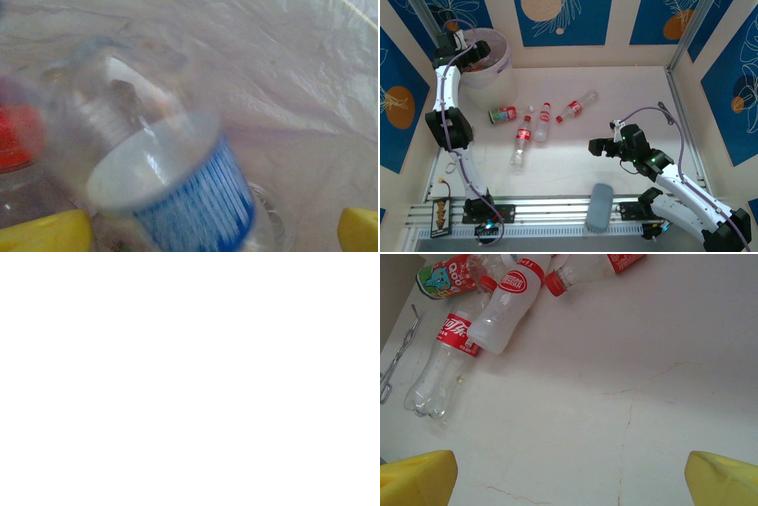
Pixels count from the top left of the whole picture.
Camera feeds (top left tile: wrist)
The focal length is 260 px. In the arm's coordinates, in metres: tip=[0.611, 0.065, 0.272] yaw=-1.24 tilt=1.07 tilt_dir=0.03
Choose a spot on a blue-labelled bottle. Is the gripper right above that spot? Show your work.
Blue-labelled bottle: pixel (190, 212)
Going straight down, the gripper lands at: (214, 222)
Gap right in the picture ≈ -0.009 m
Gap up in the picture ≈ 0.003 m
Picture right, in the arm's axes = (cos(yaw), sin(yaw)) = (cos(-1.24), sin(-1.24)) = (0.325, -0.946)
Picture up, in the arm's axes = (-sin(yaw), cos(yaw)) = (0.946, 0.325)
Move = gap right × picture right + gap up × picture up = -0.009 × (0.325, -0.946) + 0.003 × (0.946, 0.325) = (0.000, 0.009) m
New position = tip + move = (0.611, 0.065) + (0.000, 0.009) = (0.611, 0.074) m
Length of the move = √(0.000² + 0.009²) = 0.009 m
Lined up (within 0.02 m)? 0.009 < 0.02, so yes
